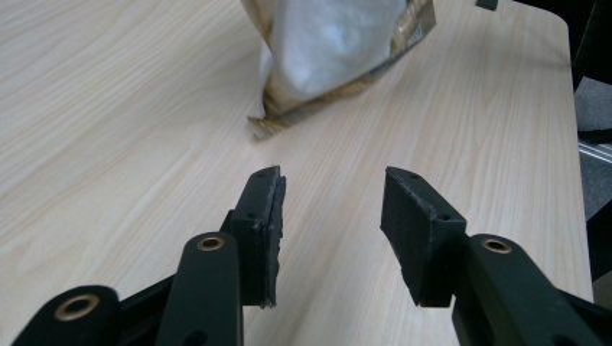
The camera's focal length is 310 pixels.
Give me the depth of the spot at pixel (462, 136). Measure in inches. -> 8.4 in
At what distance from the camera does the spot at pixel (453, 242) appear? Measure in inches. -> 2.9 in
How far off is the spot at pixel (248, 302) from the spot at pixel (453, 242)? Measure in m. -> 0.051 m
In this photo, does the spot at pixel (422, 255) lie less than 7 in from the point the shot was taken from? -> Yes
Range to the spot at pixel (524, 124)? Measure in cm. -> 22.6 cm
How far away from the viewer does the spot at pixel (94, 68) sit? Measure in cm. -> 21.8 cm
